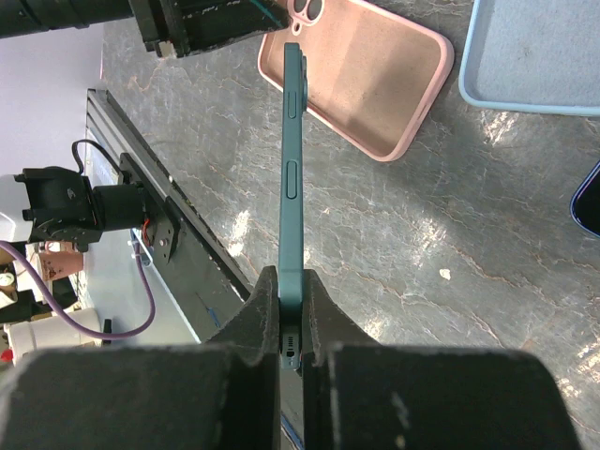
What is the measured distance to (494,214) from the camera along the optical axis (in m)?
0.191

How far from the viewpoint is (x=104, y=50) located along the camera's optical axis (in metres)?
0.589

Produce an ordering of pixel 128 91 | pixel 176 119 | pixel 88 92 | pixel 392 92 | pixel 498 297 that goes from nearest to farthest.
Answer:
pixel 498 297, pixel 392 92, pixel 176 119, pixel 128 91, pixel 88 92

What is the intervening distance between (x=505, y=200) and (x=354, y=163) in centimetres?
10.0

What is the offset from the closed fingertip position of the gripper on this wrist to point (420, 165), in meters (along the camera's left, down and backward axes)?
(-0.075, -0.057, -0.069)

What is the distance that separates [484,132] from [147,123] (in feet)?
1.466

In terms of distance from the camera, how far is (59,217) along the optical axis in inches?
16.26

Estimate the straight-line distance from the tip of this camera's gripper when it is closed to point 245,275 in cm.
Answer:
23.2

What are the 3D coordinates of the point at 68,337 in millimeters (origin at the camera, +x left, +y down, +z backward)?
(495, 240, -783)

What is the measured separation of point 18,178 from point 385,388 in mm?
488

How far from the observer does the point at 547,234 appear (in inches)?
6.87

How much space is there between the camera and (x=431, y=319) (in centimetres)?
22.5

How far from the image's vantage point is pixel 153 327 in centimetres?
58.0

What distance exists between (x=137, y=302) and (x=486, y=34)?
62.1 centimetres

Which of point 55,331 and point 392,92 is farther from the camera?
point 55,331

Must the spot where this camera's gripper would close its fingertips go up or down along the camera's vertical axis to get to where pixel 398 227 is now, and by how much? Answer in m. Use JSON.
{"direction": "up", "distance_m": 0.020}

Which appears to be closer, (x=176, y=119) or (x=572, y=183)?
(x=572, y=183)

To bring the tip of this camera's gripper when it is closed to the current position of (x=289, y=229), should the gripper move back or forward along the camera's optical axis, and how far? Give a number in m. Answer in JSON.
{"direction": "back", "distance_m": 0.031}

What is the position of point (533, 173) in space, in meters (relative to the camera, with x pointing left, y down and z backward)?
(-0.114, -0.025, -0.175)

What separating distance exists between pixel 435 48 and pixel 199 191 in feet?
0.965

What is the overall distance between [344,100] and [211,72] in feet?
0.594

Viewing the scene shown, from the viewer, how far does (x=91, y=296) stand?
0.869 meters

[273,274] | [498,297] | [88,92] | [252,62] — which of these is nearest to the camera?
[273,274]

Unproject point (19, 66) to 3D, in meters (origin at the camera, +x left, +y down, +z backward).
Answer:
(0.461, -0.264, -0.600)

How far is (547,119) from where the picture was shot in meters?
0.168

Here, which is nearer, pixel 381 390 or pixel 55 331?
pixel 381 390

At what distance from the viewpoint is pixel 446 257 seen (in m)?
0.213
